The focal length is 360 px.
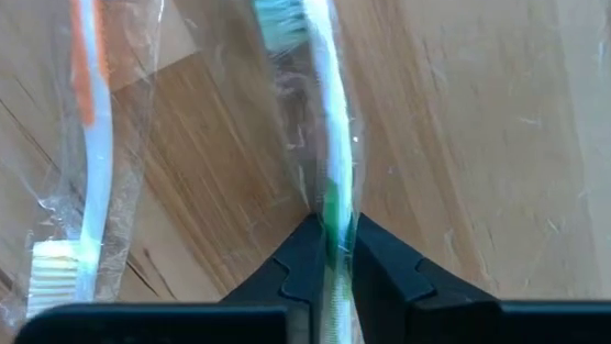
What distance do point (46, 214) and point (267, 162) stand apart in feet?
0.198

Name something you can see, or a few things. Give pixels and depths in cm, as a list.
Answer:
- wrapped green-and-white toothbrush (320, 131): 9.1 cm
- wrapped orange-and-white toothbrush (88, 120): 8.5 cm

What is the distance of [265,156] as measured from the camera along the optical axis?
0.095 metres

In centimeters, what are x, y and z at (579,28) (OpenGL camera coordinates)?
(7.0, 3.7, -8.9)

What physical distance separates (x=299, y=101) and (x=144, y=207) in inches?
2.06

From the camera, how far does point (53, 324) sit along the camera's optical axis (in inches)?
1.36

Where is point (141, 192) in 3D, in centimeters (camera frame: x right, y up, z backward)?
(-4.5, -0.6, -9.8)

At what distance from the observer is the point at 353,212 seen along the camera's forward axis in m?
0.101

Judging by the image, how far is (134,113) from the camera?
0.089m

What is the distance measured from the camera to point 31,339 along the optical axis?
35 mm

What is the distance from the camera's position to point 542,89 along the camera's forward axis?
0.094 m

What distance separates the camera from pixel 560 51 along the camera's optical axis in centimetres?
9.1

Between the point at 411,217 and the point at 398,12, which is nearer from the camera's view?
the point at 398,12

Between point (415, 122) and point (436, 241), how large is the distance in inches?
1.51

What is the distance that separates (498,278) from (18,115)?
0.144 metres

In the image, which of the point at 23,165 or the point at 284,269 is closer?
the point at 284,269

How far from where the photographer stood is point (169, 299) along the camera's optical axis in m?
0.111
